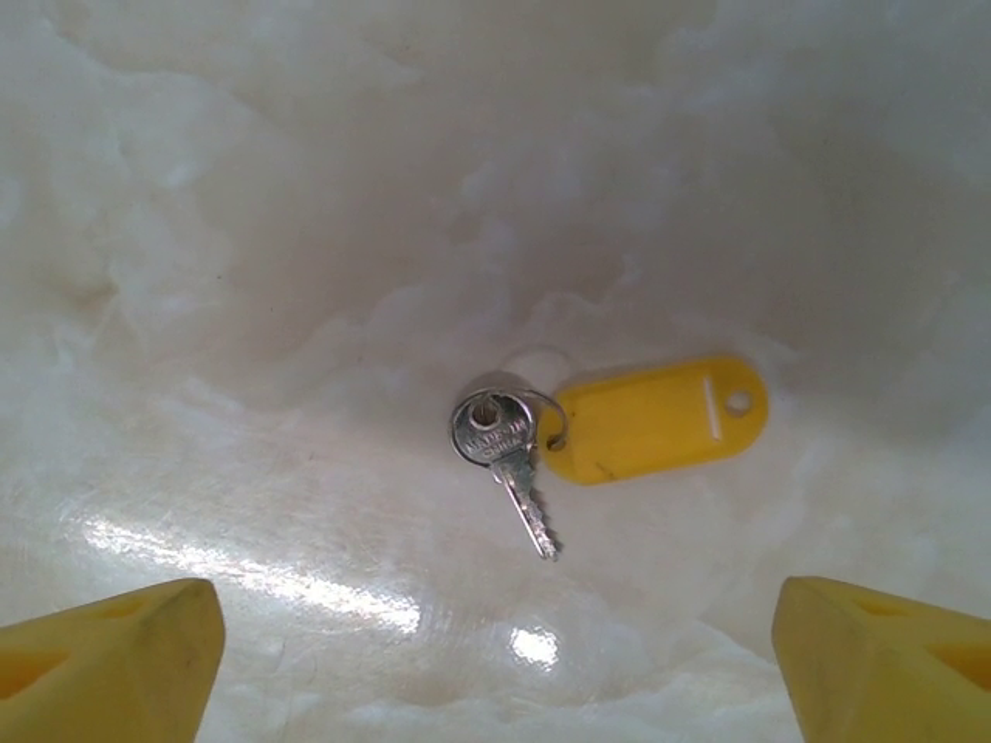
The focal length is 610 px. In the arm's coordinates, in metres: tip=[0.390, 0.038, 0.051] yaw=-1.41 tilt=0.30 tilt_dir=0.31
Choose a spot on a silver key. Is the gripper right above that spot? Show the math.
Silver key: at (504, 449)
Where the gripper would land: (506, 508)
Offset right in the image ≈ -0.001 m
Offset up in the image ≈ 0.014 m
Image right, in the arm's axes = (cos(yaw), sin(yaw)) = (cos(-1.41), sin(-1.41)) = (0.160, -0.987)
Image up, in the arm's axes = (-sin(yaw), cos(yaw)) = (0.987, 0.160)
Move = offset right * image right + offset up * image up = -0.001 * (0.160, -0.987) + 0.014 * (0.987, 0.160) = (0.014, 0.003) m
New position = tip + move = (0.390, 0.038) + (0.014, 0.003) = (0.404, 0.041) m
Distance to move = sqrt(0.014^2 + 0.003^2) = 0.014 m
Lined up (within 0.02 m)? 0.014 < 0.02, so yes
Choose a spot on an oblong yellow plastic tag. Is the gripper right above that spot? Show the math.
Oblong yellow plastic tag: at (658, 418)
Where the gripper would land: (506, 508)
Offset right in the image ≈ 0.032 m
Offset up in the image ≈ 0.021 m
Image right, in the arm's axes = (cos(yaw), sin(yaw)) = (cos(-1.41), sin(-1.41)) = (0.160, -0.987)
Image up, in the arm's axes = (-sin(yaw), cos(yaw)) = (0.987, 0.160)
Move = offset right * image right + offset up * image up = 0.032 * (0.160, -0.987) + 0.021 * (0.987, 0.160) = (0.026, -0.028) m
New position = tip + move = (0.390, 0.038) + (0.026, -0.028) = (0.416, 0.010) m
Distance to move = sqrt(0.026^2 + (-0.028)^2) = 0.038 m
Lined up (within 0.02 m)? 0.038 >= 0.02, so no
